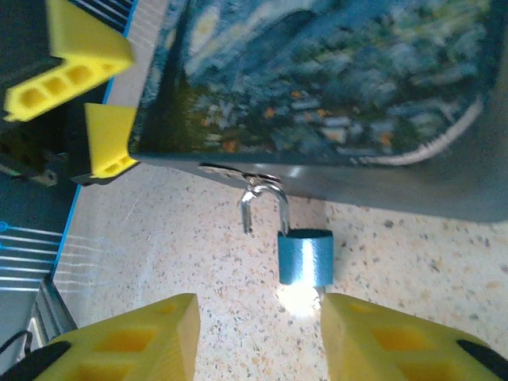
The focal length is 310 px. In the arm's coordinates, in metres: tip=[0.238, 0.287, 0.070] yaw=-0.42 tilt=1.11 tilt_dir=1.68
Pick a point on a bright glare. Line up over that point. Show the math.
Bright glare: pixel (298, 300)
Spot straight below the gripper: (361, 314)
Offset right in the image ≈ -0.034 m
Offset up in the image ≈ 0.008 m
Image right, in the arm's axes = (cos(yaw), sin(yaw)) = (cos(-0.42), sin(-0.42)) = (0.913, -0.408)
Image up, in the arm's axes = (-sin(yaw), cos(yaw)) = (0.408, 0.913)
Move = offset right · image right + offset up · image up = -0.034 · (0.913, -0.408) + 0.008 · (0.408, 0.913) = (-0.028, 0.021) m
Goal = tip + move = (0.238, 0.287) + (-0.028, 0.021) = (0.210, 0.308) m
Length of the move = √((-0.028)² + 0.021²) = 0.035 m
Lined up before moving (within 0.02 m)? 0.035 ≥ 0.02, so no
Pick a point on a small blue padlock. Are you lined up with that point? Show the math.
Small blue padlock: pixel (305, 257)
Spot straight below the gripper: (361, 314)
Offset right in the image ≈ -0.011 m
Offset up in the image ≈ 0.022 m
Image right, in the arm's axes = (cos(yaw), sin(yaw)) = (cos(-0.42), sin(-0.42)) = (0.913, -0.408)
Image up, in the arm's axes = (-sin(yaw), cos(yaw)) = (0.408, 0.913)
Move = offset right · image right + offset up · image up = -0.011 · (0.913, -0.408) + 0.022 · (0.408, 0.913) = (-0.001, 0.025) m
Goal = tip + move = (0.238, 0.287) + (-0.001, 0.025) = (0.237, 0.312) m
Length of the move = √((-0.001)² + 0.025²) = 0.025 m
Lined up (within 0.02 m)? 0.025 ≥ 0.02, so no
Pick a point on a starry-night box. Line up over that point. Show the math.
Starry-night box: pixel (317, 71)
Spot straight below the gripper: (361, 314)
Offset right in the image ≈ 0.040 m, after correcting for the viewing angle (in raw pixels, the point is left of the landing spot)
Offset up in the image ≈ 0.054 m
Image right, in the arm's axes = (cos(yaw), sin(yaw)) = (cos(-0.42), sin(-0.42)) = (0.913, -0.408)
Image up, in the arm's axes = (-sin(yaw), cos(yaw)) = (0.408, 0.913)
Move = offset right · image right + offset up · image up = 0.040 · (0.913, -0.408) + 0.054 · (0.408, 0.913) = (0.059, 0.033) m
Goal = tip + move = (0.238, 0.287) + (0.059, 0.033) = (0.297, 0.320) m
Length of the move = √(0.059² + 0.033²) = 0.068 m
Lined up before moving (within 0.02 m)? 0.068 ≥ 0.02, so no
